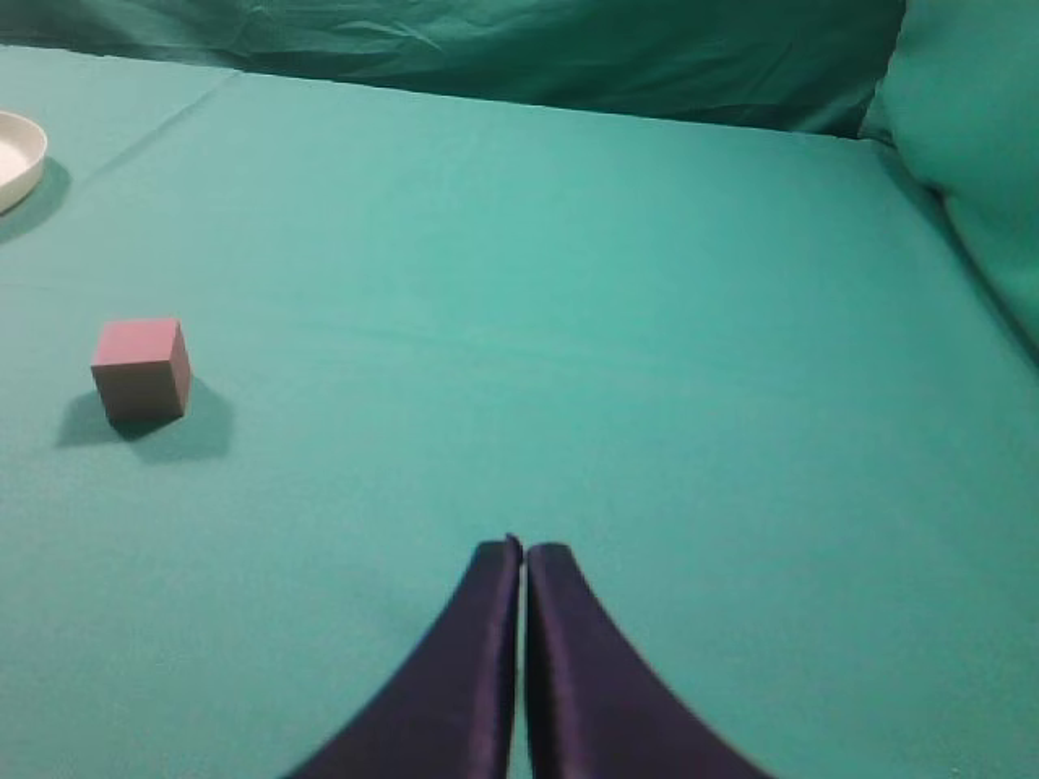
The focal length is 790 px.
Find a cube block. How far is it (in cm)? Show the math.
Position in the image: (142, 369)
Edges: (138, 319), (143, 420)
Size in the image = sqrt((143 - 138)^2 + (420 - 319)^2) = 101 px
Physical size ≈ 4.3 cm
Distance from the camera = focal length * physical size / size in the image = 790 * 4.3 / 101 = 33.6 cm
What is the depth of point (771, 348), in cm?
40.2
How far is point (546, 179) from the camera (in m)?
0.558
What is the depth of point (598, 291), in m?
0.439
